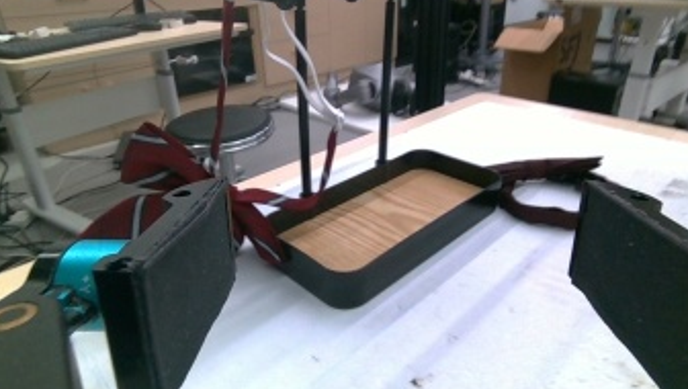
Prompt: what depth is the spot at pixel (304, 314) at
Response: The camera is 28.8 cm from the spot at pixel (304, 314).

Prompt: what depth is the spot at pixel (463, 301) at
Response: The camera is 29.2 cm from the spot at pixel (463, 301).

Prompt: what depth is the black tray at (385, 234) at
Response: The camera is 34.8 cm from the black tray at (385, 234).

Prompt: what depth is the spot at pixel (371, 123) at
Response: The camera is 240.7 cm from the spot at pixel (371, 123).

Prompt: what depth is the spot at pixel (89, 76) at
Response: The camera is 211.0 cm from the spot at pixel (89, 76).

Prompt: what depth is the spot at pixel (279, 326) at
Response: The camera is 27.9 cm from the spot at pixel (279, 326).

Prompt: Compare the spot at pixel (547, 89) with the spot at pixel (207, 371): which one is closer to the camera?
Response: The spot at pixel (207, 371) is closest.

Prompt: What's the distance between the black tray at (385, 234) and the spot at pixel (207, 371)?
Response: Roughly 16.0 cm in a straight line.

